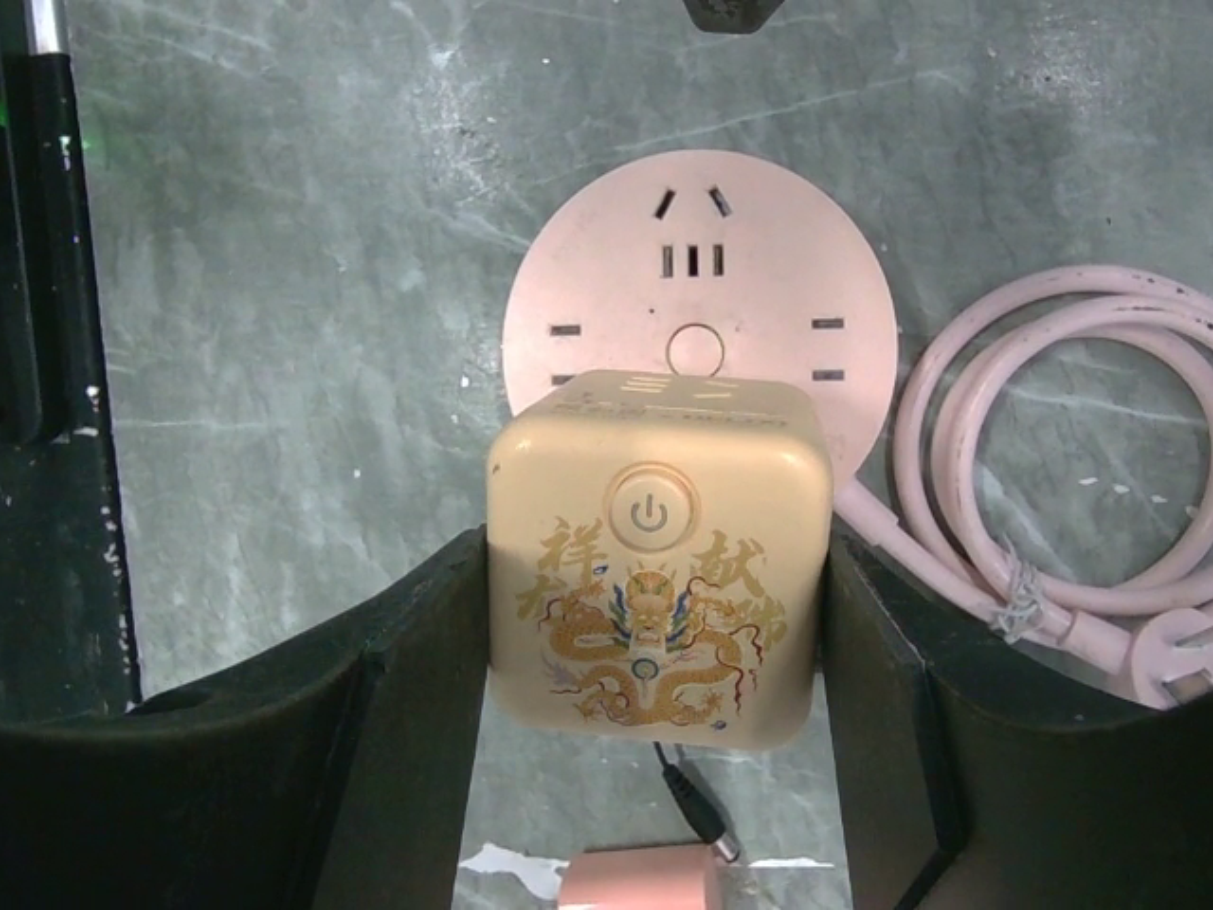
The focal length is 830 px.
<question>Judging by the image, how wide do you think the power button is?</question>
<answer>About 1.3 cm</answer>
<question>Which is the far one, the disc or the power button?</question>
<answer>The disc</answer>
<question>Tell me the distance between the disc at pixel (702, 273) and the power button at pixel (651, 501).</question>
<answer>About 9.2 cm</answer>
